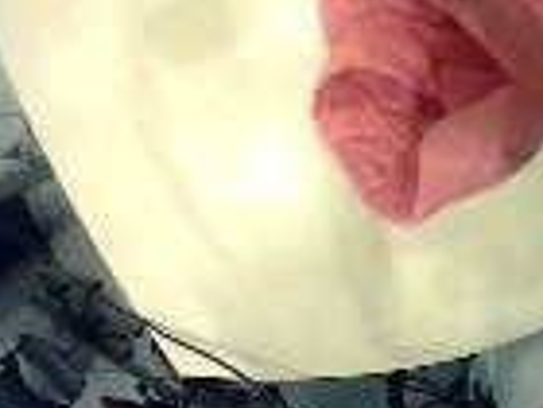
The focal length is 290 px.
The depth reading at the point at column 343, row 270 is 23.6 cm.
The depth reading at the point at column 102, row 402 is 108.0 cm.
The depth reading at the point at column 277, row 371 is 30.5 cm.
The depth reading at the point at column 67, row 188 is 26.8 cm.
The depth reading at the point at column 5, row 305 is 139.5 cm.
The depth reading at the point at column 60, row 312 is 162.5 cm.
